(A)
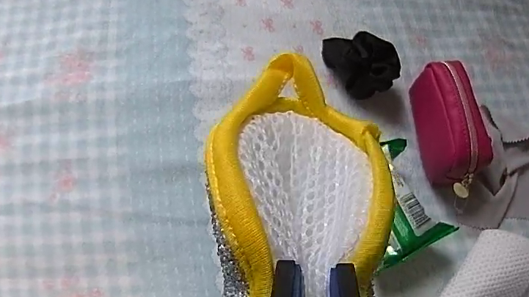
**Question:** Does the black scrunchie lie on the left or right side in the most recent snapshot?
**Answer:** right

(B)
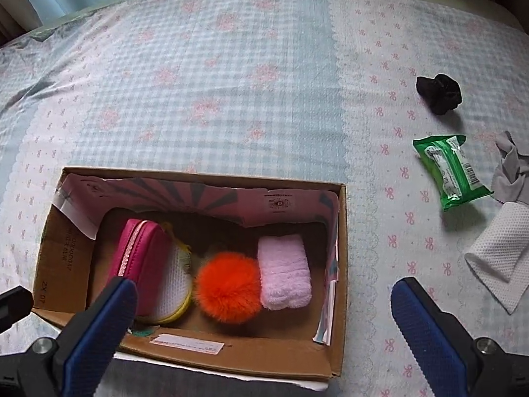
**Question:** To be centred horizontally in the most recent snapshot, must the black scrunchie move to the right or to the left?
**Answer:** left

